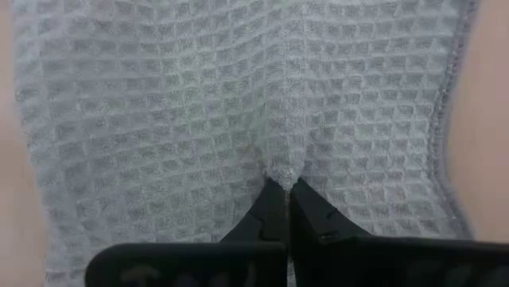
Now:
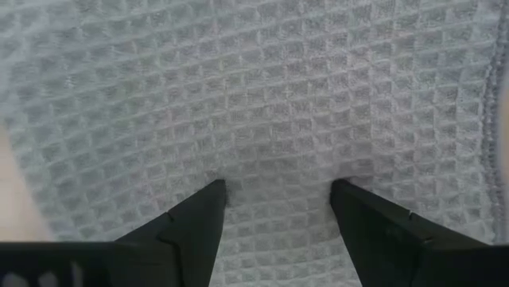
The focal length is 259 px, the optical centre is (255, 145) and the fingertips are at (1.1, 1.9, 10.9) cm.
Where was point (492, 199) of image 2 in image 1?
[447, 212]
